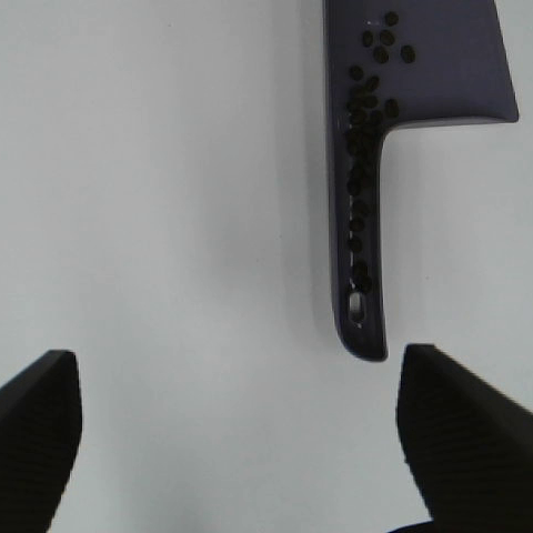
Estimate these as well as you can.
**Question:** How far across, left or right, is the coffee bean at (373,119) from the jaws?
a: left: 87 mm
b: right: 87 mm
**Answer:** b

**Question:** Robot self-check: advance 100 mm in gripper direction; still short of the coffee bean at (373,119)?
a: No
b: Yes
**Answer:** b

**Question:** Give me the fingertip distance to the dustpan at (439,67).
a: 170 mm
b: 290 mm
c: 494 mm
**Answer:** b

